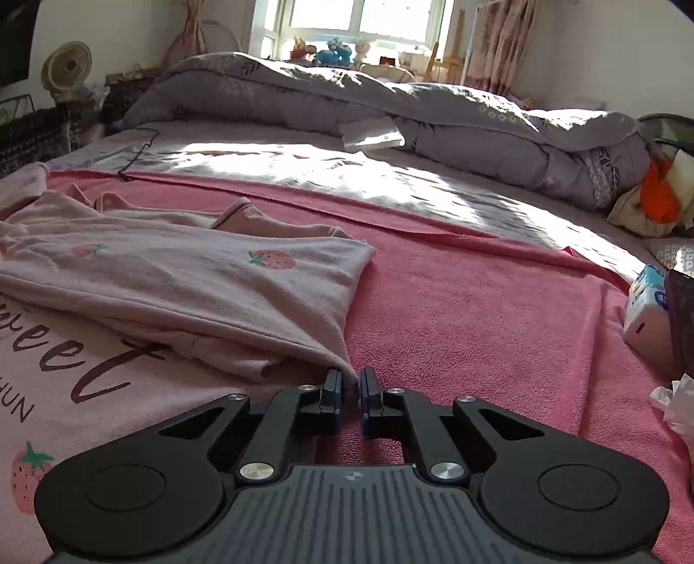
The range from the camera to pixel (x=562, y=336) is 9.4 inches.
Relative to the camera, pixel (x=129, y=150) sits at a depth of 20.6 inches.
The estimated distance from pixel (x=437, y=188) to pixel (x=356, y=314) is 16.6 inches.
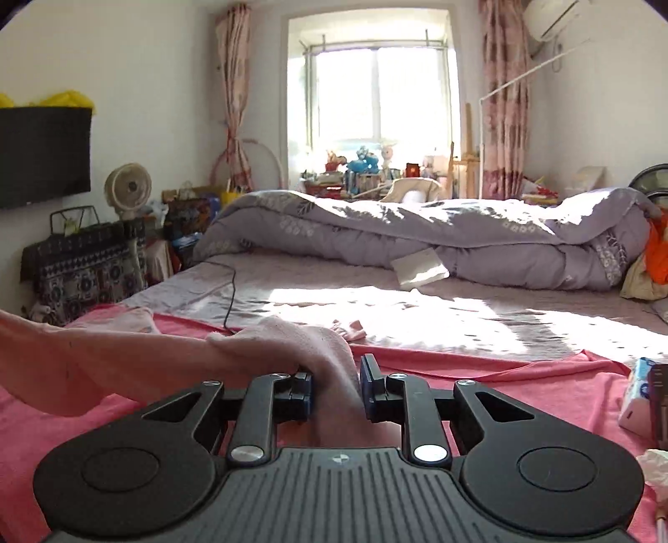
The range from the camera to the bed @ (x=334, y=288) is 32.5 inches.
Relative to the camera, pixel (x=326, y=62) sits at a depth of 107.3 inches.
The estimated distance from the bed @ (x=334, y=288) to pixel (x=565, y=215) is 31.7 inches.
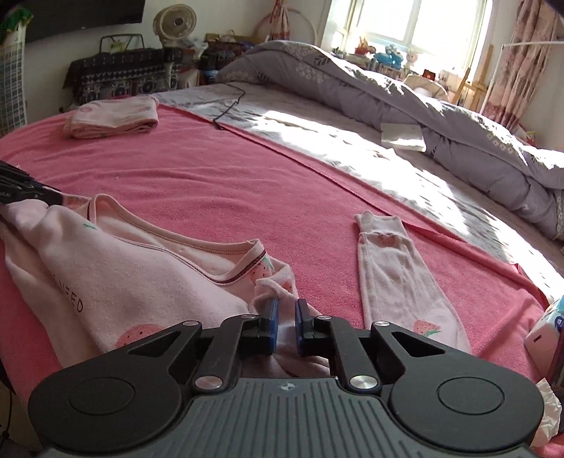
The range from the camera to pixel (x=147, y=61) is 46.9 inches.
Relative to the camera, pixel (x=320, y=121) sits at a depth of 28.6 inches.
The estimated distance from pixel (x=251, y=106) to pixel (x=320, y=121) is 8.3 inches.
